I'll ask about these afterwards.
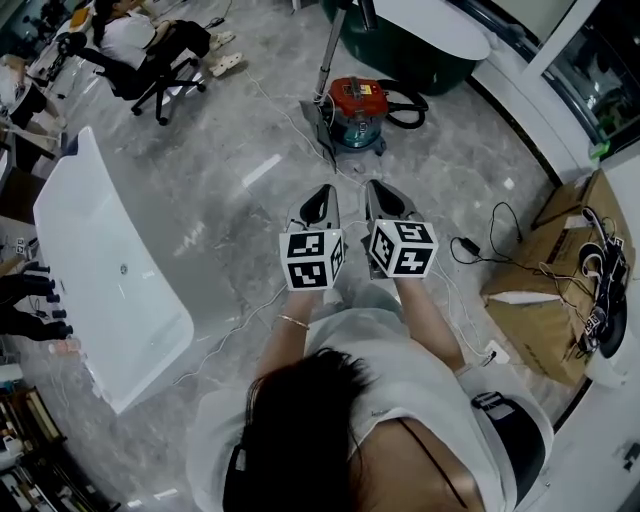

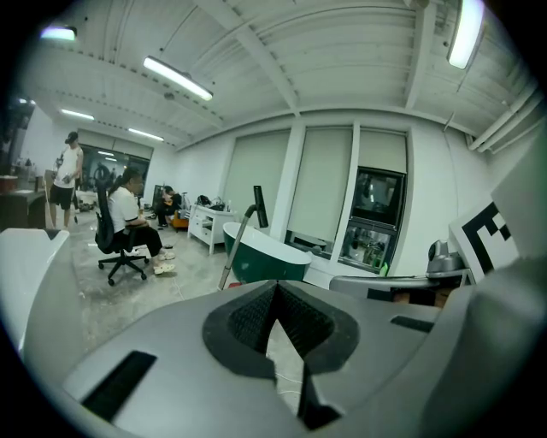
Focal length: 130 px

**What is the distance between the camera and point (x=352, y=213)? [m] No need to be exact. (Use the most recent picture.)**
In camera coordinates, point (x=352, y=213) has a depth of 1.8 meters.

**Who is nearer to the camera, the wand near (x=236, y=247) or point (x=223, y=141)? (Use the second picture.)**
Of the wand near (x=236, y=247) and point (x=223, y=141), the camera is closer to the wand near (x=236, y=247).

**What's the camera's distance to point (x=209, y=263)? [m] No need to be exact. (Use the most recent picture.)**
Relative to the camera, point (x=209, y=263) sits at a depth of 1.8 meters.

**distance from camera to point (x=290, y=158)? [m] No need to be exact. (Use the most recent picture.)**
The distance from the camera to point (x=290, y=158) is 2.0 meters.

